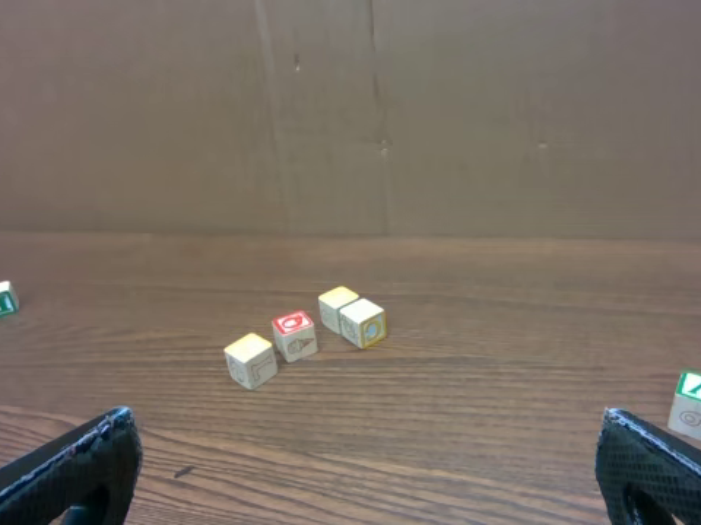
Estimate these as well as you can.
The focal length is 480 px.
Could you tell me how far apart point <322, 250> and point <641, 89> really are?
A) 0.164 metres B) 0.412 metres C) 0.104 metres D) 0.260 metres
B) 0.412 metres
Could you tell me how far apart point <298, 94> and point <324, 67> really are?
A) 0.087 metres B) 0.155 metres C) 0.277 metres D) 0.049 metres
D) 0.049 metres
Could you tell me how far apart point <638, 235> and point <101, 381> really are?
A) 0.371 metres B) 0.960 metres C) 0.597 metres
C) 0.597 metres
